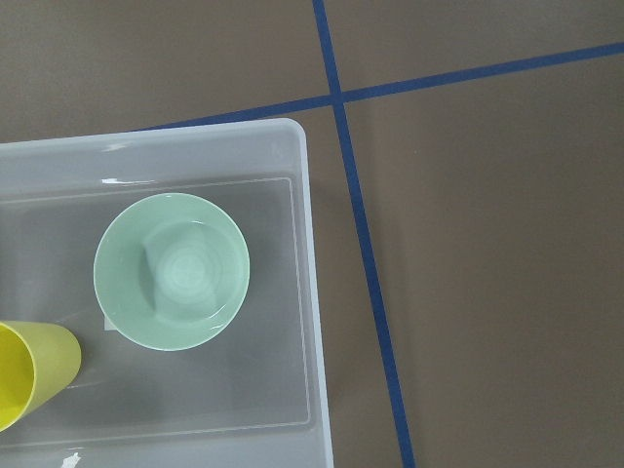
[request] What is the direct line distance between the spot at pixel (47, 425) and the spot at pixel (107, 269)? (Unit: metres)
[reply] 0.146 metres
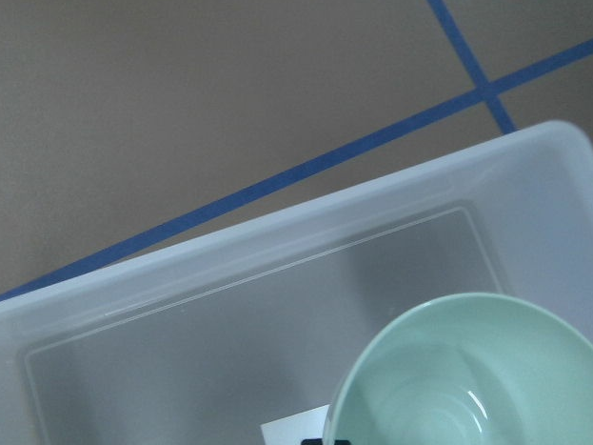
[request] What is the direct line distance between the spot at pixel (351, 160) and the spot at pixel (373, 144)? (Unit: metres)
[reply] 0.018 metres
